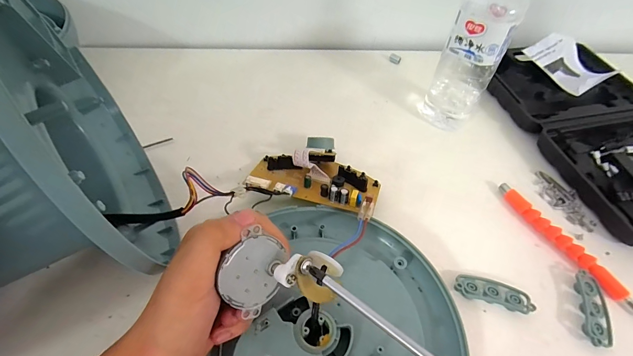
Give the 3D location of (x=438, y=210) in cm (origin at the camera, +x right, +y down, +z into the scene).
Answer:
(13.9, 3.7, 38.1)

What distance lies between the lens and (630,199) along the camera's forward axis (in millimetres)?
385

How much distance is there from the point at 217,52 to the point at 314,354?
1.551ft

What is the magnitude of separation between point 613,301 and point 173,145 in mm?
500

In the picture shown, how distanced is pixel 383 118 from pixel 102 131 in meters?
0.347

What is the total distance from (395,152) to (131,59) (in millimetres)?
420

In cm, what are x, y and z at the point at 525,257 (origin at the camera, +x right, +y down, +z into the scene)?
(22.0, 8.4, 35.2)

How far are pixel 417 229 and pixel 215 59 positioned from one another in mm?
404

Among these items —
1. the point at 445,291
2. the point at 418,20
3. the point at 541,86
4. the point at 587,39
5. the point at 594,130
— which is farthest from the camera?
the point at 587,39

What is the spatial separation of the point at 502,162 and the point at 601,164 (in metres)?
0.115

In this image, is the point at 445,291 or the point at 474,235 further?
the point at 474,235

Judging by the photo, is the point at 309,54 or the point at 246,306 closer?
the point at 246,306

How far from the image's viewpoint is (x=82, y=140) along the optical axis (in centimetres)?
32.9

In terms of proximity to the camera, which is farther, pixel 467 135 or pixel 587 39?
pixel 587 39

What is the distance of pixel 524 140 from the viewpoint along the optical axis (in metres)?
0.448

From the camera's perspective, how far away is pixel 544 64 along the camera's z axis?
0.512 m

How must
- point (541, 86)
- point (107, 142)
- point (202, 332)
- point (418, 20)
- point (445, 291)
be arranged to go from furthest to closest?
point (418, 20), point (541, 86), point (107, 142), point (445, 291), point (202, 332)

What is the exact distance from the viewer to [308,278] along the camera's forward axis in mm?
214

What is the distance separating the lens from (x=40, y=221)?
0.240 meters

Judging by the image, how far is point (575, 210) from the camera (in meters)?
0.384

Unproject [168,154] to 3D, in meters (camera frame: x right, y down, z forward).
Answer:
(-0.181, -0.029, 0.409)

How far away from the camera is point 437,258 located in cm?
34.5

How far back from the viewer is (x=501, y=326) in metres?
0.307
